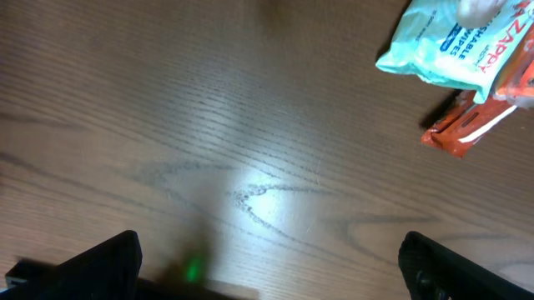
Would shoving the white strip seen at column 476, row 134 leftward bring it closer to the middle of the picture?
yes
From the camera's perspective, should a hand pushing the white strip sideways toward the gripper start on its right or left side?
right
